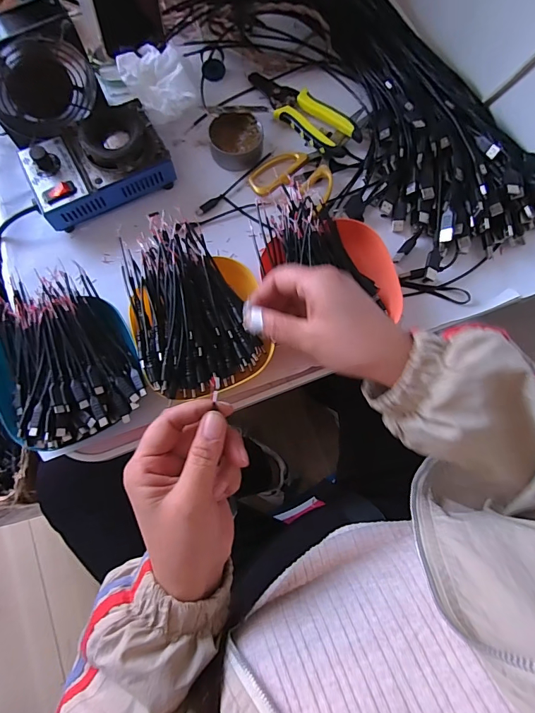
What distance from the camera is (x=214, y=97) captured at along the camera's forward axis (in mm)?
505

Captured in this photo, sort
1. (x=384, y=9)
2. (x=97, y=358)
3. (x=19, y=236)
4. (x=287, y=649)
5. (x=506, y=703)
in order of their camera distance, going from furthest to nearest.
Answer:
(x=384, y=9) → (x=19, y=236) → (x=97, y=358) → (x=287, y=649) → (x=506, y=703)

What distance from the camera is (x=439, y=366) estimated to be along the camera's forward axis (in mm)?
270

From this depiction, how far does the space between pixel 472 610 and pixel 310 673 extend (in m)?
0.10

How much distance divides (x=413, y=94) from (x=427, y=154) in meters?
0.09

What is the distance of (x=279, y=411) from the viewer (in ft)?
2.98

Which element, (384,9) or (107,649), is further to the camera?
(384,9)

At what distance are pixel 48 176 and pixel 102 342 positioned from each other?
0.656 ft

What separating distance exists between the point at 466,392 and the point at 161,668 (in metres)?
0.26

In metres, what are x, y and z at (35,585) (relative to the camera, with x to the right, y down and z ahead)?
(-0.479, 0.473, 0.822)

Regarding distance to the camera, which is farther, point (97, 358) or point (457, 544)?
point (97, 358)

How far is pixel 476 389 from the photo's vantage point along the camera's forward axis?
0.26 metres

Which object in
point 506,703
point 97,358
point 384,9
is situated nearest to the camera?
point 506,703

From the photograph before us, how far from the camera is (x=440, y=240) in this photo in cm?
43.2

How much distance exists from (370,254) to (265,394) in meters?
0.19

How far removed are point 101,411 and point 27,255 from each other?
21.9 cm

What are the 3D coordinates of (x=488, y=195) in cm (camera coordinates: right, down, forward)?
(24.3, -17.6, 43.7)

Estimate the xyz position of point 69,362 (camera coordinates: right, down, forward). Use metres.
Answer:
(-0.188, 0.006, 0.378)

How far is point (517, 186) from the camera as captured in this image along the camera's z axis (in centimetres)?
41.9

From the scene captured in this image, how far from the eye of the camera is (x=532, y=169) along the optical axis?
1.438 ft

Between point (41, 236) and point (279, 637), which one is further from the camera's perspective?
point (41, 236)

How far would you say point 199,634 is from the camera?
26.5 cm

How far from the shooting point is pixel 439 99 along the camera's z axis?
0.47m
